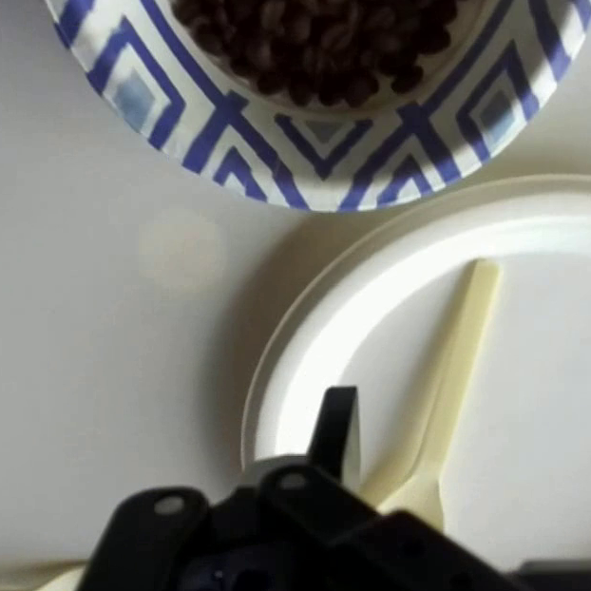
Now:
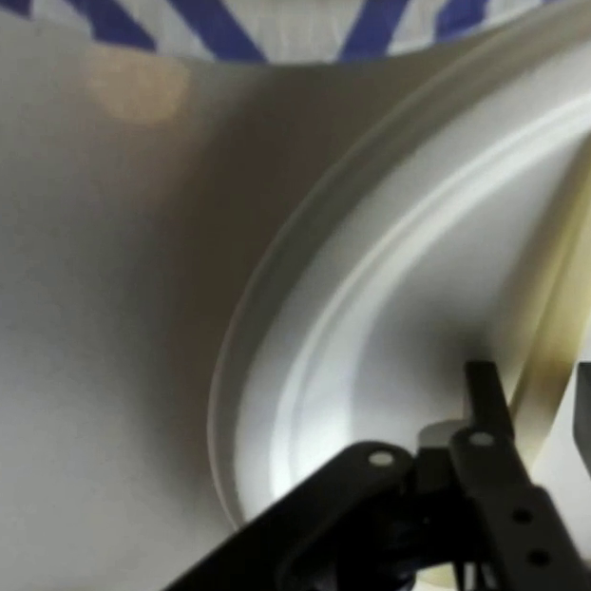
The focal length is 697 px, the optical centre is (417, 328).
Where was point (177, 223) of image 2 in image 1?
[250, 282]
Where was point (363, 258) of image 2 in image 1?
[348, 306]
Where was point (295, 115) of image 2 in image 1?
[319, 229]
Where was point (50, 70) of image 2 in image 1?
[205, 198]
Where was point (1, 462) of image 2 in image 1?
[114, 430]
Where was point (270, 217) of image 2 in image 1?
[300, 283]
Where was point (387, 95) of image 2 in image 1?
[367, 223]
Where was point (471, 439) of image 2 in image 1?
on the gripper
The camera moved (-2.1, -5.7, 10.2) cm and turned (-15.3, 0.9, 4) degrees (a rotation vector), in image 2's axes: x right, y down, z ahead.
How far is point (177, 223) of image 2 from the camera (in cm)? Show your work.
Same point in image 1: (250, 282)
Lens distortion: small
Corrected for the turn = (250, 282) rotated by (15.3, -0.9, -4) degrees = (219, 100)
Disparity in y = 100 - 223 = -123 px
Pixels from centre = 100 - 328 = -228 px
Depth = (focal length × move down - pixels from centre × move ahead) / disparity = (697 × (-5.7) - (-228) × 10.2) / (-123) = (-3972.9 - (-2325.6)) / (-123) = -1647.3 / (-123) = 13.4 cm
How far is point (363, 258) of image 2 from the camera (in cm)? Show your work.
Same point in image 1: (348, 306)
Lens distortion: small
Corrected for the turn = (348, 306) rotated by (15.3, -0.9, -4) degrees = (325, 119)
Disparity in y = 119 - 258 = -139 px
Pixels from centre = 119 - 328 = -209 px
Depth = (focal length × move down - pixels from centre × move ahead) / disparity = (697 × (-5.7) - (-209) × 10.2) / (-139) = (-3972.9 - (-2131.8)) / (-139) = -1841.1 / (-139) = 13.2 cm
